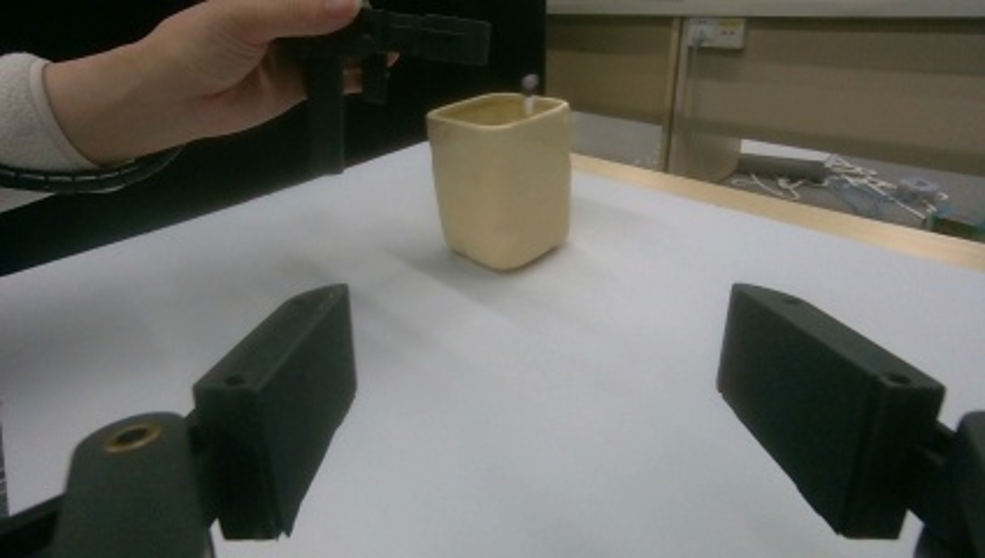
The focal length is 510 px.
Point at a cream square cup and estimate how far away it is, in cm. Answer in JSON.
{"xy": [500, 147], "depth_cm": 32.4}
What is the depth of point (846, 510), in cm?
7.3
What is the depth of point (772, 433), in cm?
8.9
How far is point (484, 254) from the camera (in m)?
0.378
